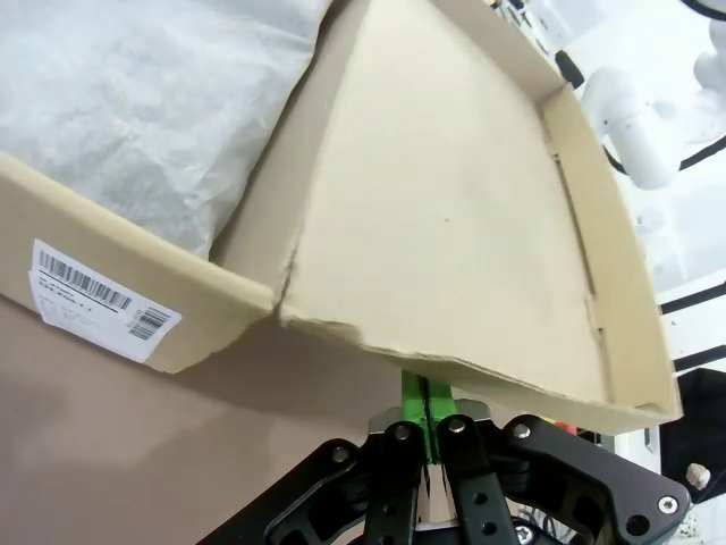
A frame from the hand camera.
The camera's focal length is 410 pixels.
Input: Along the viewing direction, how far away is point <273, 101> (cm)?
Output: around 19.1 cm
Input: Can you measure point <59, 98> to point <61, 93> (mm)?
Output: around 2 mm
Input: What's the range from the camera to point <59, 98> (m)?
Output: around 0.107 m
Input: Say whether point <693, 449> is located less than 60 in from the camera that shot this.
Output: yes
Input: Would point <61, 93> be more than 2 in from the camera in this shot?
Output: yes
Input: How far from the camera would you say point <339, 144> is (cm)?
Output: around 15.0 cm
